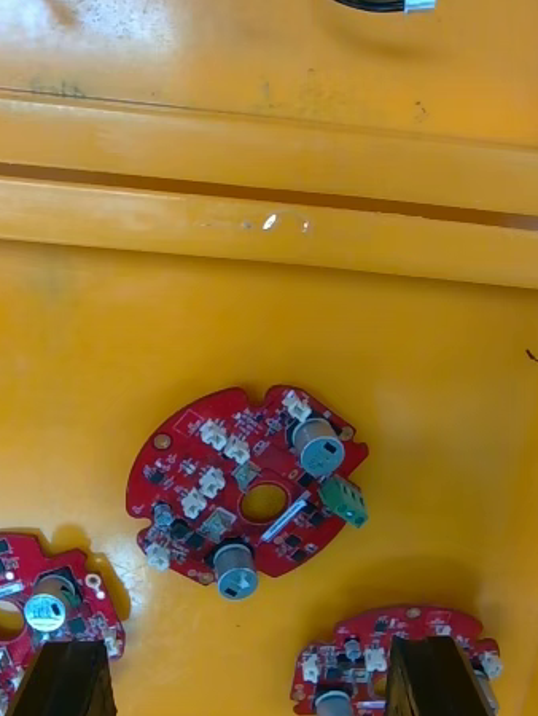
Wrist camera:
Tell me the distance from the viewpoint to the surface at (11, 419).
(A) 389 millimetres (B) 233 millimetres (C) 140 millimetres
B
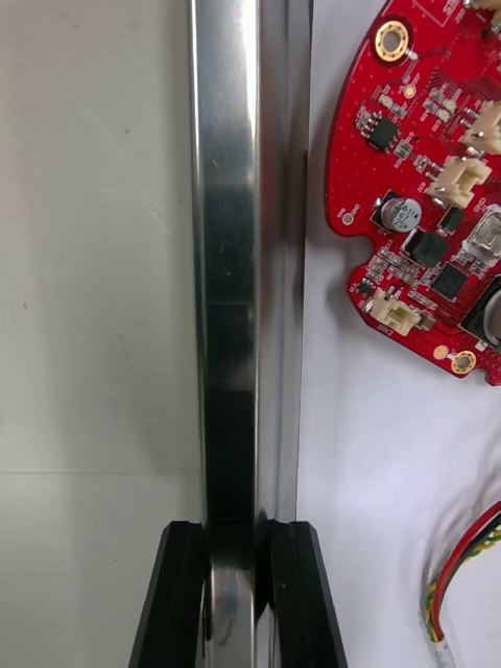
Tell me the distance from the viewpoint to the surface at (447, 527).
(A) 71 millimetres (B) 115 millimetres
B
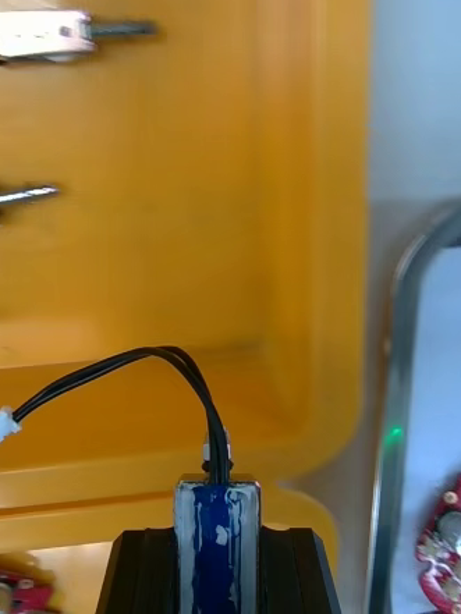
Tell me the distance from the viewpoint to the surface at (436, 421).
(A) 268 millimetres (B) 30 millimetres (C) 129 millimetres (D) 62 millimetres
A
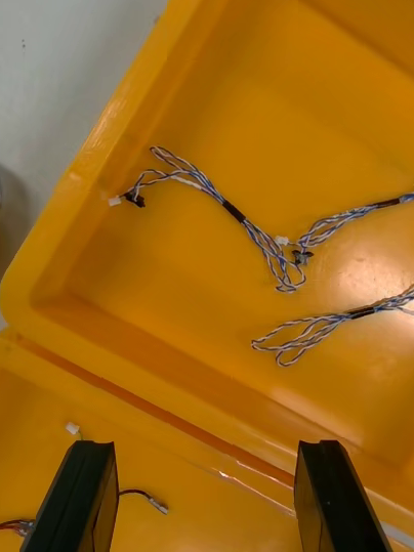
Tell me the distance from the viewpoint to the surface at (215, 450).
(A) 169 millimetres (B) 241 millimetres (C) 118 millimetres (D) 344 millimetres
B
